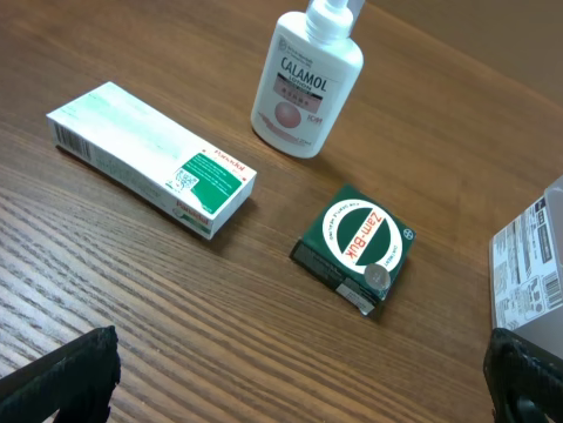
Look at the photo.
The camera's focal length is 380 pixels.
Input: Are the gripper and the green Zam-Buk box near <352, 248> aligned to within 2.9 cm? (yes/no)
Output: no
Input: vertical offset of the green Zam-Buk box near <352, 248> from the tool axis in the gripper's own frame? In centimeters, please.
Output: 5.4 cm down
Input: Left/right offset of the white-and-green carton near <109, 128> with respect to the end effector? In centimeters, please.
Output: 11.9 cm left
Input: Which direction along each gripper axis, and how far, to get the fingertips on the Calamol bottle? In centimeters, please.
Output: 0.7 cm right, 5.4 cm up, 18.7 cm forward
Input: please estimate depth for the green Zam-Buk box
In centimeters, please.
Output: 24.0 cm
